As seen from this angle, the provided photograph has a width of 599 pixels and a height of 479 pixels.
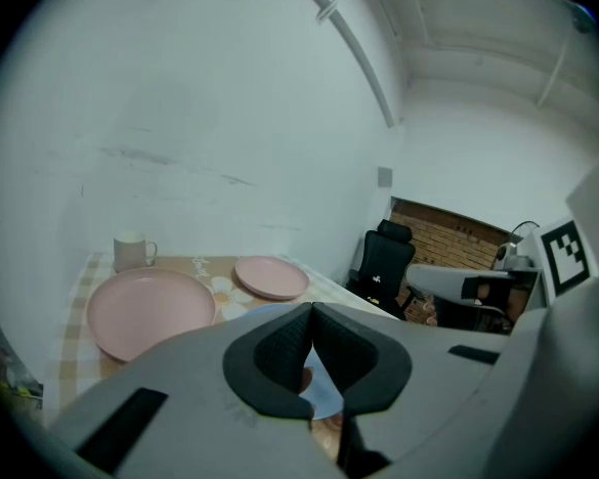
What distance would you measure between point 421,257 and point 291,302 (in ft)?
5.212

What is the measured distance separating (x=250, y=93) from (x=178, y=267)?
1.994ft

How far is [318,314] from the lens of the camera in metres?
0.099

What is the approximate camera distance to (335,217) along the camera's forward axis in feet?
3.439

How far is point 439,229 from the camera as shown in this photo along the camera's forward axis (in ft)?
4.006

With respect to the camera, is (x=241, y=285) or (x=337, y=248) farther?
(x=337, y=248)

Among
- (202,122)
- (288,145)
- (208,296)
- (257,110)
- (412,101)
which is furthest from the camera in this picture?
(412,101)

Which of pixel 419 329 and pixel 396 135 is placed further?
pixel 396 135

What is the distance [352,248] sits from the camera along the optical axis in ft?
4.847

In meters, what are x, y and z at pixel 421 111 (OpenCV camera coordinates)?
(1.332, -1.410, 1.077)

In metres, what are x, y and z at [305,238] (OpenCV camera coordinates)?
(0.035, -0.003, 0.888)

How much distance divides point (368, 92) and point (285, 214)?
115.1cm

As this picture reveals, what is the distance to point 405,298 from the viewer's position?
4.558 ft

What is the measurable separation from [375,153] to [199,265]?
1.523 meters

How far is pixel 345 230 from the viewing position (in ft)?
4.058

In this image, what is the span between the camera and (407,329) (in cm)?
5.8

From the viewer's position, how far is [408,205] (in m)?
1.438

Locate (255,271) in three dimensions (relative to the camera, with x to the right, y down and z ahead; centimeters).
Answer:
(-15.0, 11.1, 51.6)

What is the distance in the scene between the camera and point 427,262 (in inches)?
51.28

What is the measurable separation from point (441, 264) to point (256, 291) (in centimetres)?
174.6

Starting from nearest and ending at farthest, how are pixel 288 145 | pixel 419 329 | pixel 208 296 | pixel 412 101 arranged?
pixel 419 329 < pixel 208 296 < pixel 288 145 < pixel 412 101

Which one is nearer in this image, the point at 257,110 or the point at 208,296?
the point at 208,296

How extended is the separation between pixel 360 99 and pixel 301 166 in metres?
0.762
